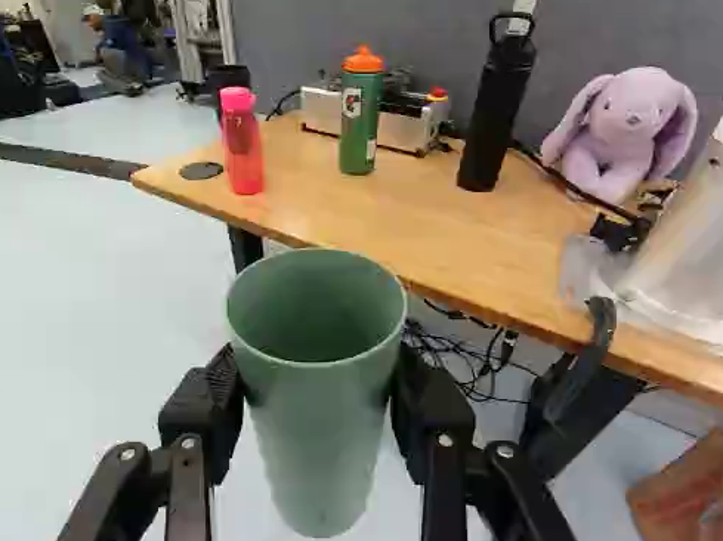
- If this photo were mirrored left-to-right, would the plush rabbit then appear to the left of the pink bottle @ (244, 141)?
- Yes.
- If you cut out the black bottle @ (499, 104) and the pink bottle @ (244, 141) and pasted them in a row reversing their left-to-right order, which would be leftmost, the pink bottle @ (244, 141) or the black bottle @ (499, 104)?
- The black bottle.
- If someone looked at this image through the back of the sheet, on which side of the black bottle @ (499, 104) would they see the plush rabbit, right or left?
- Left.
